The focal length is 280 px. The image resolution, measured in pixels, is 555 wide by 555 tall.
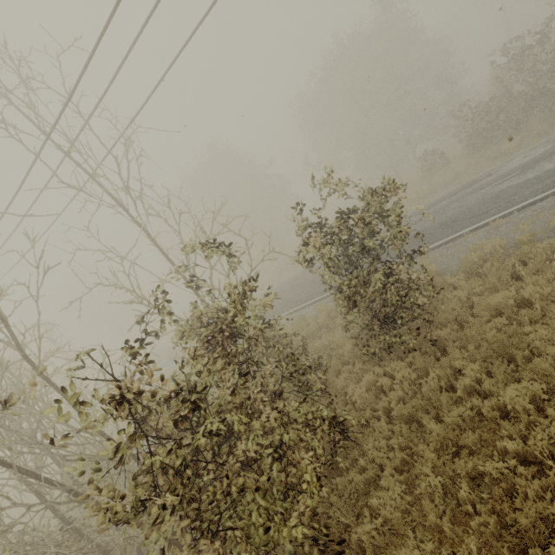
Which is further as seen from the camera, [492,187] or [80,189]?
[492,187]

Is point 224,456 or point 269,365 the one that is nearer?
point 224,456

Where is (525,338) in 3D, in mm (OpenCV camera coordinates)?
(5499, 1358, 6164)

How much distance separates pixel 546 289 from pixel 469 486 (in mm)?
4951

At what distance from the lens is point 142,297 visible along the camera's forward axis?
8.05 m

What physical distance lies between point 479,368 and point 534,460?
189 cm

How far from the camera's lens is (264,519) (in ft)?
12.4

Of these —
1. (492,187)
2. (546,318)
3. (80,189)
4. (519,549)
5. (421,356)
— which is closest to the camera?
(519,549)

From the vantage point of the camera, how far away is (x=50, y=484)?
15.5ft

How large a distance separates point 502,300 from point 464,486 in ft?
14.9

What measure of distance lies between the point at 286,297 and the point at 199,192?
23255 millimetres

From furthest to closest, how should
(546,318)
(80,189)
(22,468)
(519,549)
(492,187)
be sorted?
(492,187) > (80,189) > (546,318) > (22,468) > (519,549)

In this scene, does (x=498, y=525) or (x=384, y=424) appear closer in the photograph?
(x=498, y=525)

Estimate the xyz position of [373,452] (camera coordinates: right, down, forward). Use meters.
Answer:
(2.05, 3.74, 5.93)

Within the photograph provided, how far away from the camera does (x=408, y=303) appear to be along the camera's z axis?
23.9ft

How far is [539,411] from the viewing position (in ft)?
16.6

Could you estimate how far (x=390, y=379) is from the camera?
7.48m

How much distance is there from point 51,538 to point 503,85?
99.2ft

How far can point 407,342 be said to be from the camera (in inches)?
261

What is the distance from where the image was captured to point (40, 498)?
6270 millimetres

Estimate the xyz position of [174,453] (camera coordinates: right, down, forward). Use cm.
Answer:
(-120, 206, 325)
